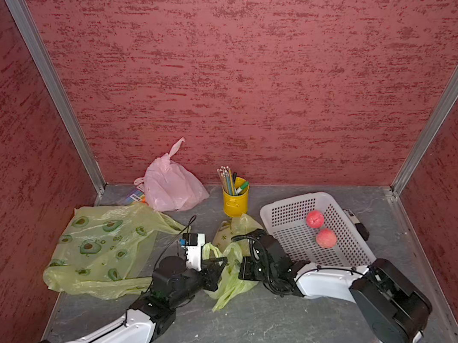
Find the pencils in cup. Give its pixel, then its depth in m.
(234, 185), 1.101 m
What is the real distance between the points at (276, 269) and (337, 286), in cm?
18.6
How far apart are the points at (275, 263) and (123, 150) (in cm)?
73.0
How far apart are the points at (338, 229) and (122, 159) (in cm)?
82.5
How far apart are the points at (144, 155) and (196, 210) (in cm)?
28.0
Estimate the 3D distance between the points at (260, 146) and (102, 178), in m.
0.640
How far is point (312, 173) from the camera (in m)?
1.213
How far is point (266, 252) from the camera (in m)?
0.746
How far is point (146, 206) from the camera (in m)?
1.044
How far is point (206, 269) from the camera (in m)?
0.726
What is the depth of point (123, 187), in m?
1.230
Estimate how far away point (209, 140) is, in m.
1.100
